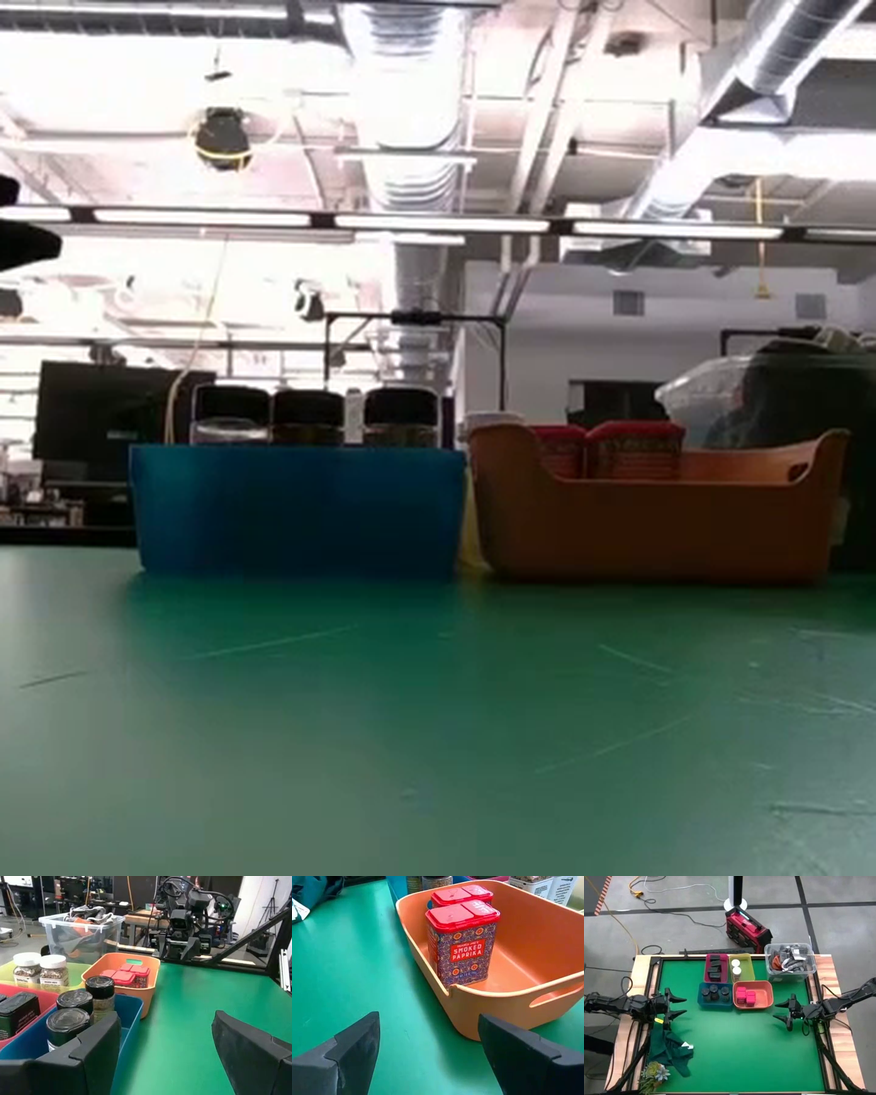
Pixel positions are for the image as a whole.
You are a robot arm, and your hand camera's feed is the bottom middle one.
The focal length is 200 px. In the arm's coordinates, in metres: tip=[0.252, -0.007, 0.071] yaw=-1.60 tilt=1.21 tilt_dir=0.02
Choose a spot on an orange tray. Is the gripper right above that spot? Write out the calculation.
Orange tray: at (507, 1003)
Where the gripper would land: (437, 1086)
Gap right in the image ≈ 0.049 m
Gap up in the image ≈ 0.016 m
Image right, in the arm's axes = (cos(yaw), sin(yaw)) = (cos(-1.60), sin(-1.60)) = (-0.029, -1.000)
Image up, in the arm's axes = (-sin(yaw), cos(yaw)) = (1.000, -0.029)
Move = gap right × image right + gap up × image up = 0.049 × (-0.029, -1.000) + 0.016 × (1.000, -0.029) = (0.015, -0.049) m
Target = tip + move = (0.252, -0.007) + (0.015, -0.049) = (0.267, -0.056) m
Distance to move = √(0.015² + (-0.049)²) = 0.051 m
Lined up (within 0.02 m)? 0.051 ≥ 0.02, so no
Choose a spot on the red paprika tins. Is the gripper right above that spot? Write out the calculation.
Red paprika tins: at (462, 934)
Where the gripper would land: (437, 1086)
Gap right in the image ≈ 0.036 m
Gap up in the image ≈ 0.103 m
Image right, in the arm's axes = (cos(yaw), sin(yaw)) = (cos(-1.60), sin(-1.60)) = (-0.029, -1.000)
Image up, in the arm's axes = (-sin(yaw), cos(yaw)) = (1.000, -0.029)
Move = gap right × image right + gap up × image up = 0.036 × (-0.029, -1.000) + 0.103 × (1.000, -0.029) = (0.102, -0.039) m
Target = tip + move = (0.252, -0.007) + (0.102, -0.039) = (0.354, -0.046) m
Distance to move = √(0.102² + (-0.039)²) = 0.109 m
Lined up (within 0.02 m)? 0.109 ≥ 0.02, so no
